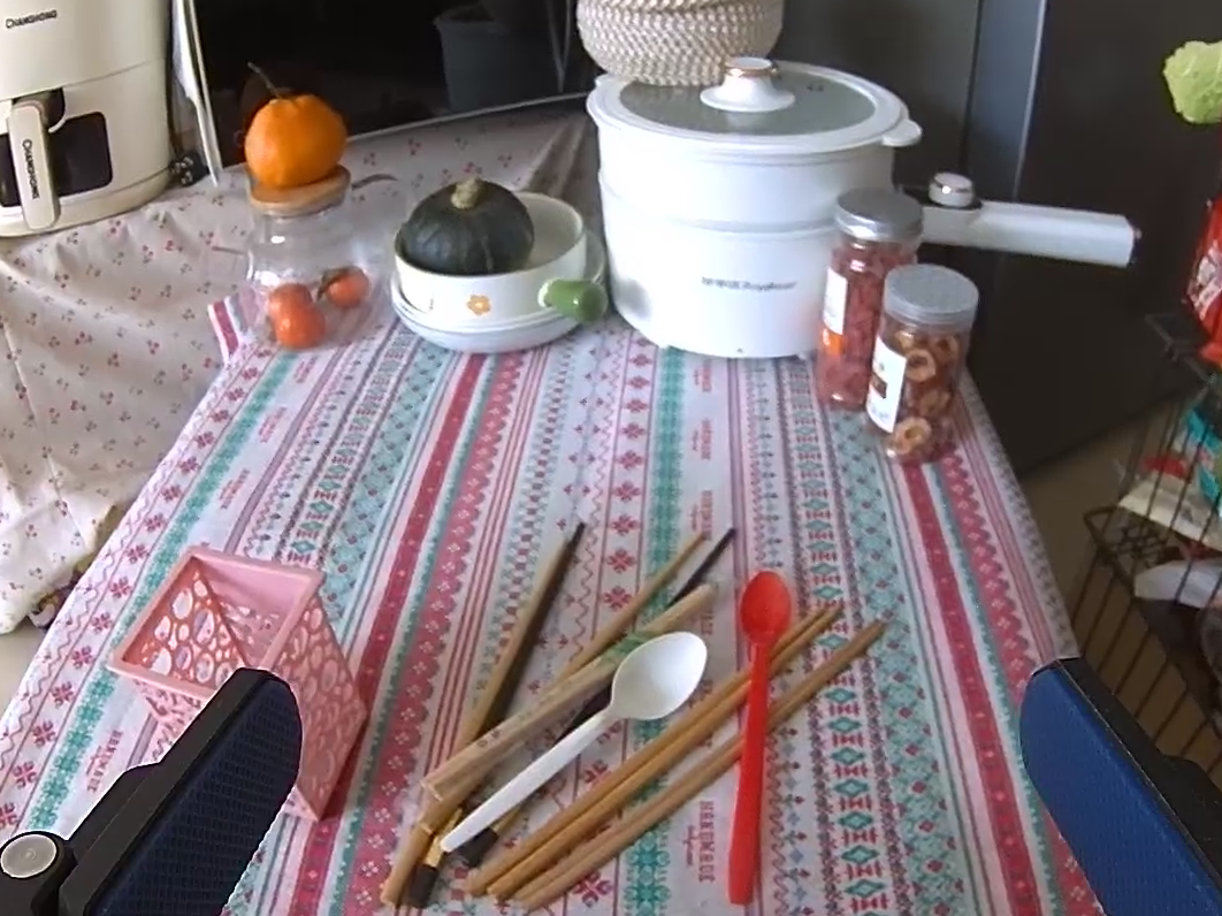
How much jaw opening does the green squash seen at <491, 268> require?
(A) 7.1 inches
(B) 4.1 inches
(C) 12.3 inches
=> B
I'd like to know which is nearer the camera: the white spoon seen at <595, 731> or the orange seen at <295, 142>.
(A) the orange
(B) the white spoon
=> B
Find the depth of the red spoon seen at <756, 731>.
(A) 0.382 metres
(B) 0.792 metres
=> A
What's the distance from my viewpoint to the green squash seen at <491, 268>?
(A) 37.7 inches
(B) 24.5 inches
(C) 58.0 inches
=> B
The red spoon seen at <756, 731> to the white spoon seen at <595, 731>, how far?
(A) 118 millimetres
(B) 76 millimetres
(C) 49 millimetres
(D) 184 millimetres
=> B
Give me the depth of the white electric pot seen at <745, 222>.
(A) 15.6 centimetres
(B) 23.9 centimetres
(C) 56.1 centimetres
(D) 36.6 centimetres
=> C
